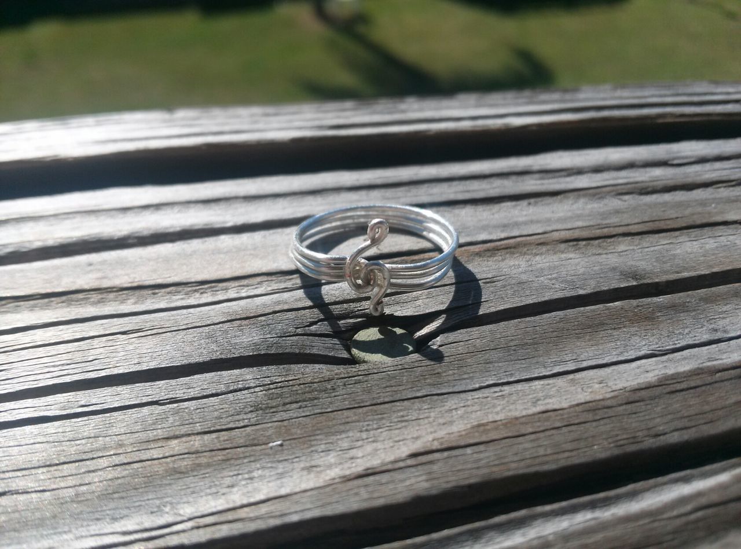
Give me the depth of the silver ring located at (376,234). Answer in inches.
The camera is 4.5 inches from the silver ring located at (376,234).

How wide should I open the fingers to get around the treble clef design in inches?
0.2 inches wide.

Along its longest axis, how long is the silver ring located at (376,234) in inches?
Estimated 0.8 inches.

How far does the treble clef design extend at its longest in inches?
I make the treble clef design about 0.4 inches.

